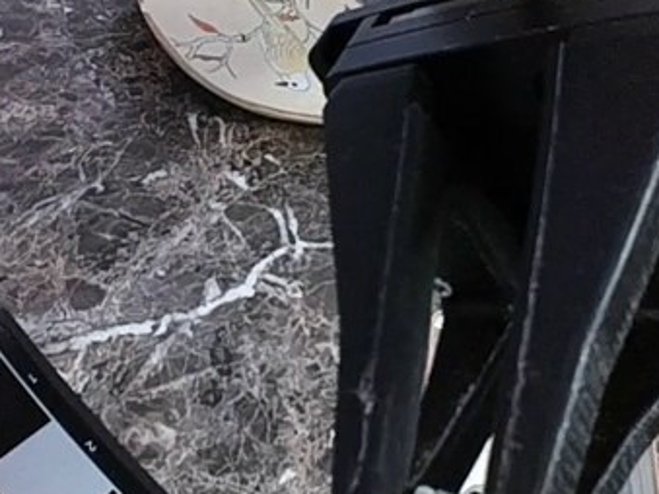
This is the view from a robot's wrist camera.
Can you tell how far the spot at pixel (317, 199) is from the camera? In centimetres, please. 37cm
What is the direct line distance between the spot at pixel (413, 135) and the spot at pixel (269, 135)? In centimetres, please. 29cm
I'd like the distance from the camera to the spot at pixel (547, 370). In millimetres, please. 77mm
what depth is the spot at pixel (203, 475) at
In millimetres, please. 244mm
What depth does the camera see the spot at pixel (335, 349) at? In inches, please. 12in
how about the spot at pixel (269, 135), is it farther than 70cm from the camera no
